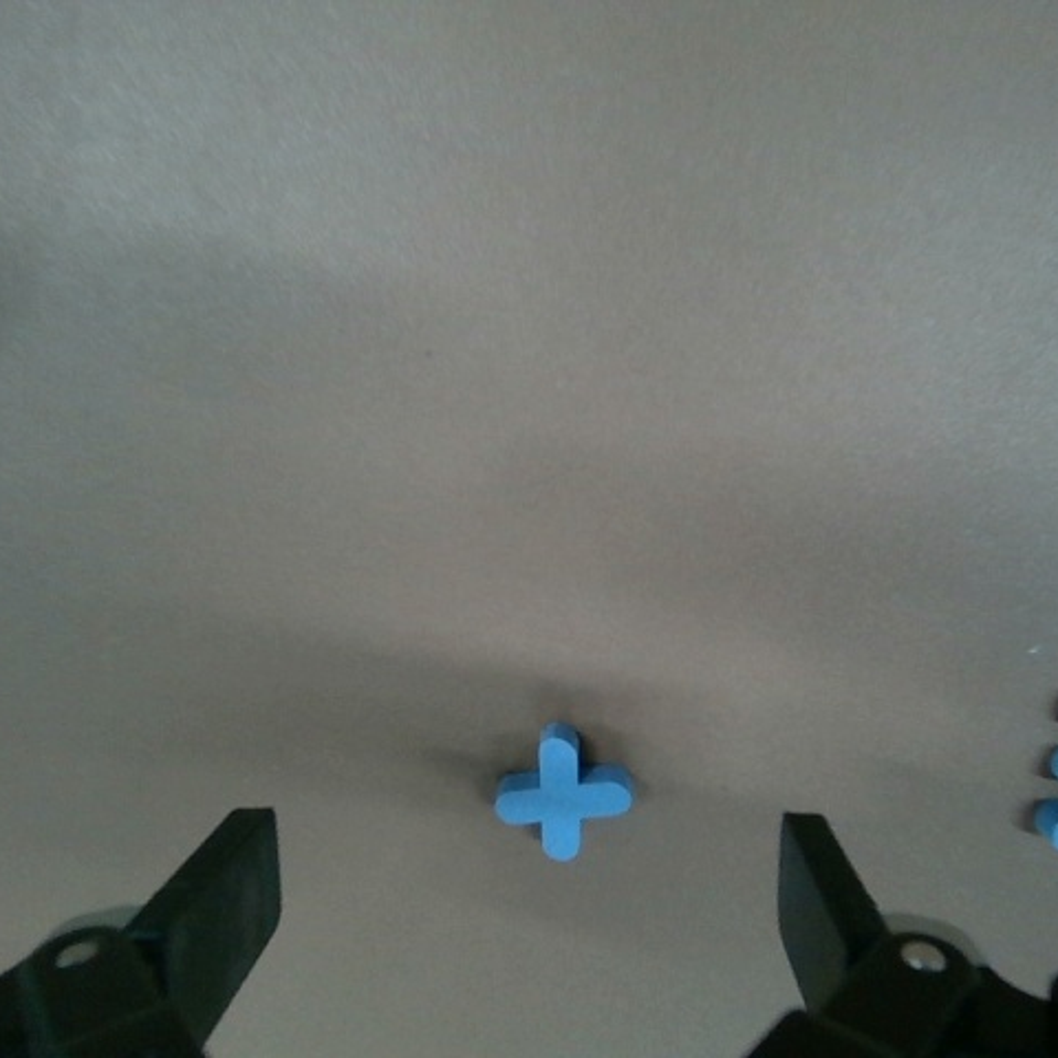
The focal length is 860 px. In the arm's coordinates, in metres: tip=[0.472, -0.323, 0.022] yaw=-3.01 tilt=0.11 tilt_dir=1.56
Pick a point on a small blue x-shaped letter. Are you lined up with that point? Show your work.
Small blue x-shaped letter: at (560, 794)
Going straight down, the gripper lands at: (537, 799)
Error right in the picture ≈ 0.006 m
Error up in the picture ≈ 0.000 m
Picture right, in the arm's axes = (cos(yaw), sin(yaw)) = (cos(-3.01), sin(-3.01)) = (-0.991, -0.131)
Picture up, in the arm's axes = (-sin(yaw), cos(yaw)) = (0.131, -0.991)
Move = error right × picture right + error up × picture up = 0.006 × (-0.991, -0.131) + 0.000 × (0.131, -0.991) = (-0.006, -0.001) m
Goal = tip + move = (0.472, -0.323) + (-0.006, -0.001) = (0.466, -0.324) m
Length of the move = √((-0.006)² + (-0.001)²) = 0.006 m
Lined up (within 0.02 m)? 0.006 < 0.02, so yes
